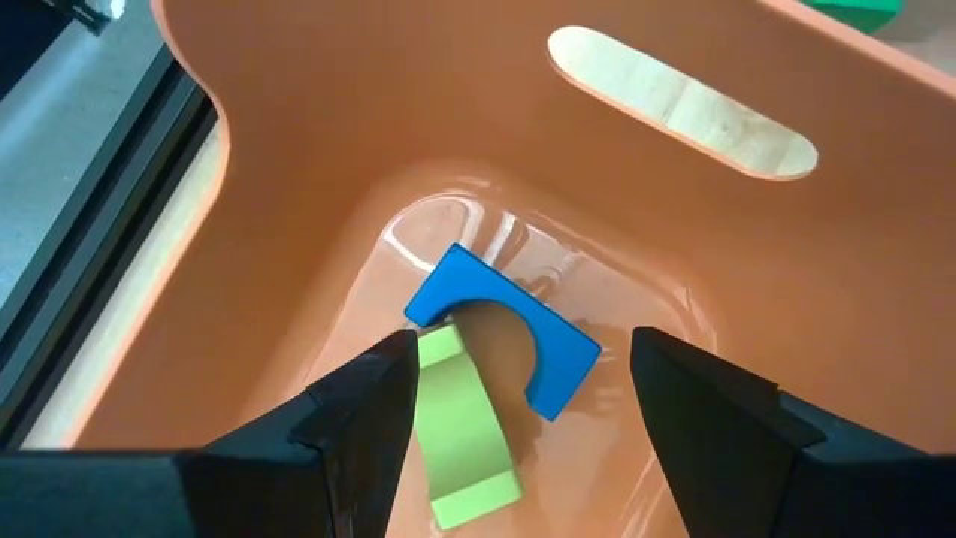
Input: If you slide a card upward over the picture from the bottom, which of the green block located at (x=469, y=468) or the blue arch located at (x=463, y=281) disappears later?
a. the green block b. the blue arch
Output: b
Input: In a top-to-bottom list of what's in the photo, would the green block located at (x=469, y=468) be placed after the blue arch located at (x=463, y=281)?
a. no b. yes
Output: b
